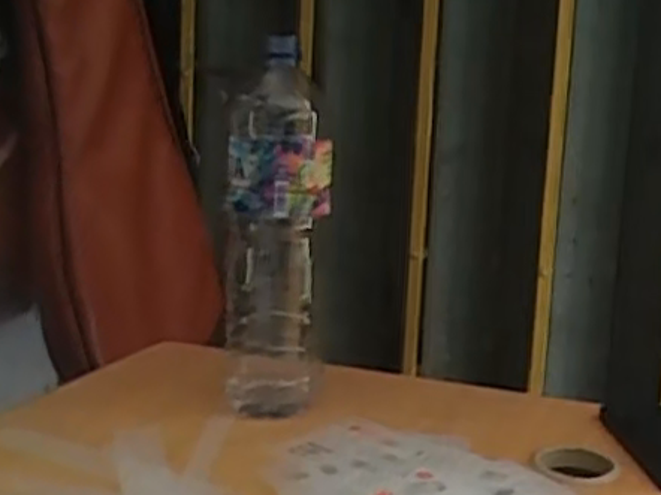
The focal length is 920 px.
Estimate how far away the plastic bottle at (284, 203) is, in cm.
76.6
